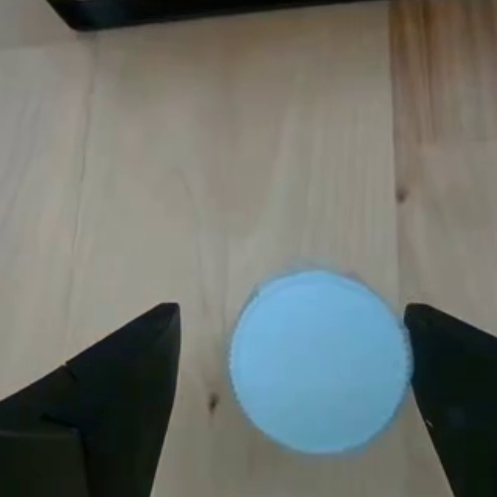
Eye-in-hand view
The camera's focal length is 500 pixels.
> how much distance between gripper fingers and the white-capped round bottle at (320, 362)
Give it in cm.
3.6 cm.
